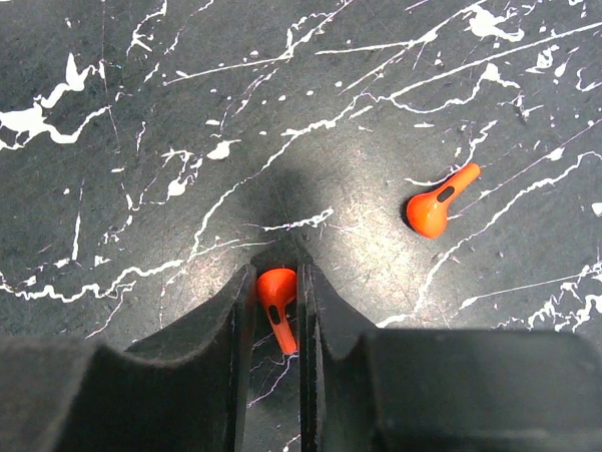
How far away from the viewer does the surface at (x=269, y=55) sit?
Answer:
approx. 147 millimeters
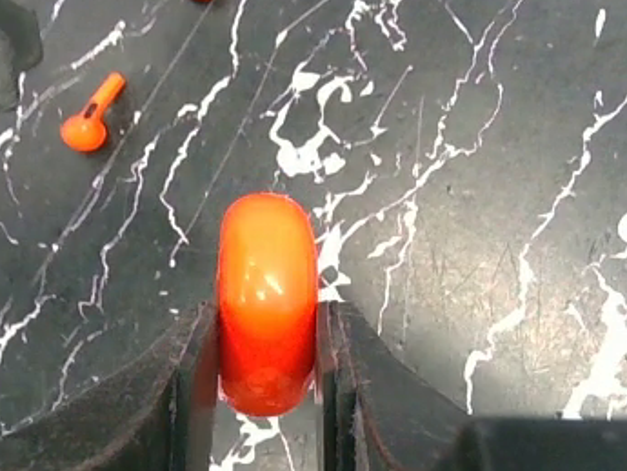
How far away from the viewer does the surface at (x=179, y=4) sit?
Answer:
approx. 280 millimeters
